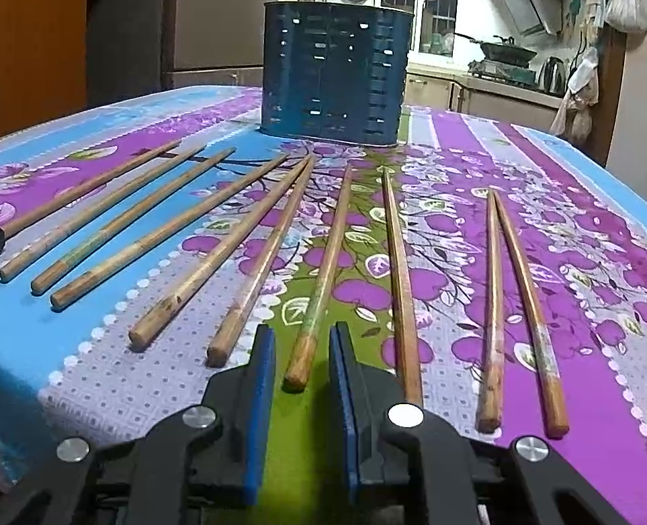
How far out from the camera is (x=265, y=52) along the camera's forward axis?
38.0 centimetres

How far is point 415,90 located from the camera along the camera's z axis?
293.0cm

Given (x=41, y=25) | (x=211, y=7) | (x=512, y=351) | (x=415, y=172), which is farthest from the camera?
(x=211, y=7)

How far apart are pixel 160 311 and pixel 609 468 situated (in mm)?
159

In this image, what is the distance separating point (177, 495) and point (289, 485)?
1.55 inches

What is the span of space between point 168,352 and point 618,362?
0.175 m

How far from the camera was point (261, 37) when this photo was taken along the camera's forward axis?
1229mm

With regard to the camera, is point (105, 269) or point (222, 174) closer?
point (105, 269)

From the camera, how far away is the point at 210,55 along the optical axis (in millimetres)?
1019

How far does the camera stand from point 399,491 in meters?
0.068

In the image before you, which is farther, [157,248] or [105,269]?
[157,248]

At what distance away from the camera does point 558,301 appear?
0.572 ft

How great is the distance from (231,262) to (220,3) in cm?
110.1

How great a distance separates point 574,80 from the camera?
128.1cm

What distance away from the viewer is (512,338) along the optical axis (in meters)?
0.150

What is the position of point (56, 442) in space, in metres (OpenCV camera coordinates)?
(-0.084, 0.059, 0.103)

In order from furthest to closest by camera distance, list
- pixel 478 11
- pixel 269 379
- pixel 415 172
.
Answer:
pixel 478 11 → pixel 415 172 → pixel 269 379

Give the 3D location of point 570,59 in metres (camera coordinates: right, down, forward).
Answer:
(1.241, -0.980, 1.595)

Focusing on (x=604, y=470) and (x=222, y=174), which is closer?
(x=604, y=470)

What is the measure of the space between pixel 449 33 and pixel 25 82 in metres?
3.453

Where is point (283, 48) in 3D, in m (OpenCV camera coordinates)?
(-0.037, -0.209, 0.363)

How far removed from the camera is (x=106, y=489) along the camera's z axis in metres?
0.062

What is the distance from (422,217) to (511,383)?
138 millimetres
